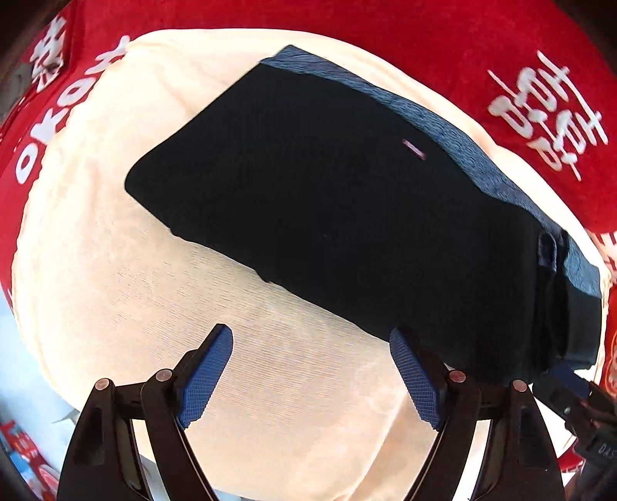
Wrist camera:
What's the z-distance of the pants at (347, 216) from the camera? [m] 0.143 m.
How far back from the lens is the cream cloth at (116, 289)? [m] 0.131 m.
Pixel (119, 349) is how far from the camera? [m] 0.128 m.
What's the distance to pixel (270, 116) from the camera position? [m] 0.136 m.
How far apart, point to point, are the pants at (347, 216) and the cream cloth at (116, 289)? [m] 0.174 m.
What distance separates pixel (287, 254) from the camera? [m] 0.139 m.
please estimate depth for pixel (473, 130)
[m] 0.199 m.
